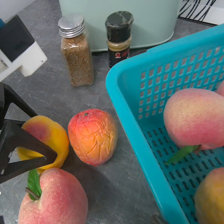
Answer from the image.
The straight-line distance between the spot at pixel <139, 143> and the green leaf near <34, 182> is 12.9 centimeters.
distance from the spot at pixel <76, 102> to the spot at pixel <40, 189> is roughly 17.2 centimeters
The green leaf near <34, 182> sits 16.4 centimeters from the camera.
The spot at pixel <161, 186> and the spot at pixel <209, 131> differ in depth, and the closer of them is the spot at pixel <161, 186>.
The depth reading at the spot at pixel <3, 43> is 12.3 centimeters.
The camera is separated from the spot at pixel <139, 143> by 13.9 centimeters.
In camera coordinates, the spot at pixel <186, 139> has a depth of 20.2 centimeters.
